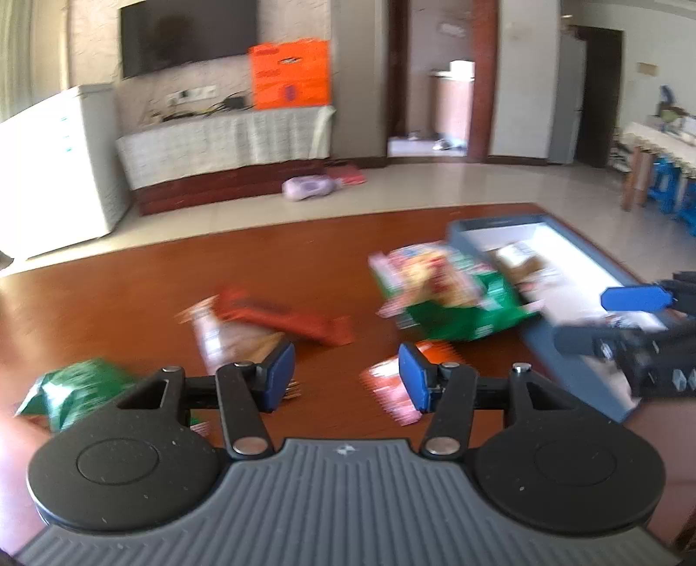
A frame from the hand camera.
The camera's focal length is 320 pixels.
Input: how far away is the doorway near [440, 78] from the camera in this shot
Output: 298.5 cm
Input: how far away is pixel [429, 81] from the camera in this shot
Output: 317.1 cm
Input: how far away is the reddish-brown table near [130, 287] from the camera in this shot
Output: 33.8 cm
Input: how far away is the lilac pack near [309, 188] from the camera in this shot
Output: 170.8 cm
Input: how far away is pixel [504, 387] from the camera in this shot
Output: 8.6 cm
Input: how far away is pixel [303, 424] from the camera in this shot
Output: 20.9 cm
